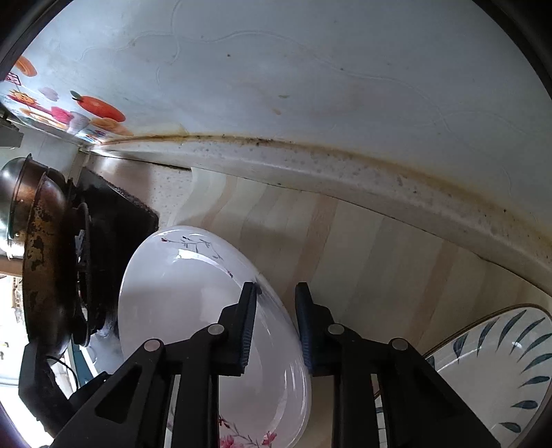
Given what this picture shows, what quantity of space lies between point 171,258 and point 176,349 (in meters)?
0.115

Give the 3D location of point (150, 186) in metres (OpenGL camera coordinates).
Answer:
(-0.145, 0.055, -0.211)

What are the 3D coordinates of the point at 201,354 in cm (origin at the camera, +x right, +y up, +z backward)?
(-2.6, -4.1, -6.1)

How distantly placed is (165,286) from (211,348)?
0.133m

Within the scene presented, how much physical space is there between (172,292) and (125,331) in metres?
0.080

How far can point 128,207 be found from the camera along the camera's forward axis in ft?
0.746

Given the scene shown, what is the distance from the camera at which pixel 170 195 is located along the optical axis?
0.191 meters

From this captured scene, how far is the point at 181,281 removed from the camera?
0.168m

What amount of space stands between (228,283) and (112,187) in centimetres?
28.0

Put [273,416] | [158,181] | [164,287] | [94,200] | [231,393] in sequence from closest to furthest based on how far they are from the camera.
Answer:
[273,416] < [231,393] < [164,287] < [158,181] < [94,200]

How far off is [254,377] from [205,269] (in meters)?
0.089

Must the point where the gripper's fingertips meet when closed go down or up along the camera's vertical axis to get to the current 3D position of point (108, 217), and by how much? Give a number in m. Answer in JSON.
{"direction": "up", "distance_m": 0.061}

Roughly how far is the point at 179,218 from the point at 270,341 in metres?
0.134

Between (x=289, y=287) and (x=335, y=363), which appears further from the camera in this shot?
(x=289, y=287)

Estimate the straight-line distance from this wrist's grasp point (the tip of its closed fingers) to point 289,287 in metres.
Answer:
0.010

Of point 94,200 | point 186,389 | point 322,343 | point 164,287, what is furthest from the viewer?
point 94,200

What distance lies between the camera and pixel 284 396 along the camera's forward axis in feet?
0.350

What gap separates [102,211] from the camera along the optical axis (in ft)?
0.855

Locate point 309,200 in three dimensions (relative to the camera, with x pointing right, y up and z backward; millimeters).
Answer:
(22, 22, -136)

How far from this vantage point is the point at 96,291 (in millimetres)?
203

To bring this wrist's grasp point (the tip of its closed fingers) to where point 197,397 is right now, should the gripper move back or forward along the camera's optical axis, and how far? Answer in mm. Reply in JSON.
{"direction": "back", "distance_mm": 85}

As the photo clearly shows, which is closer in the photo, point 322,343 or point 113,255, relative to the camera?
point 322,343

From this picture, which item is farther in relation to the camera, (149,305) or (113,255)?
(113,255)

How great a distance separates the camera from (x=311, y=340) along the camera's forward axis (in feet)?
0.246

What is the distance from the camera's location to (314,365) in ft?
0.213

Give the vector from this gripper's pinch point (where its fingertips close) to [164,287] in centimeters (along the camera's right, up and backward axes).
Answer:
(-10.5, -1.3, -4.5)

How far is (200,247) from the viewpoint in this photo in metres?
0.147
